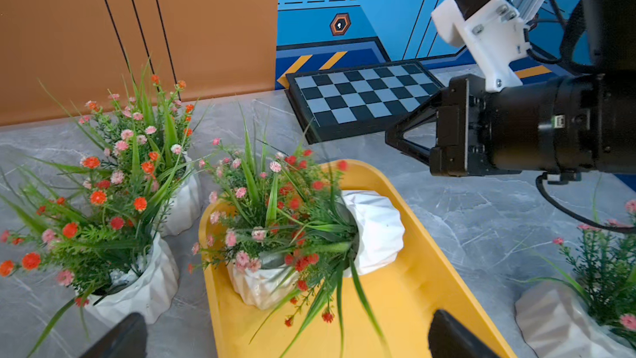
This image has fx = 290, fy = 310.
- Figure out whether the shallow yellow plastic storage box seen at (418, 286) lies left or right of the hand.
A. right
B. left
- A.
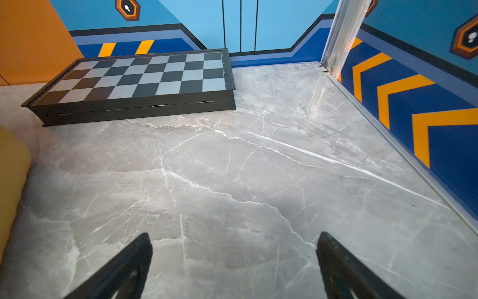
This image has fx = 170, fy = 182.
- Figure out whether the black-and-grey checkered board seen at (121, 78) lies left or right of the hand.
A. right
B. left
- B.
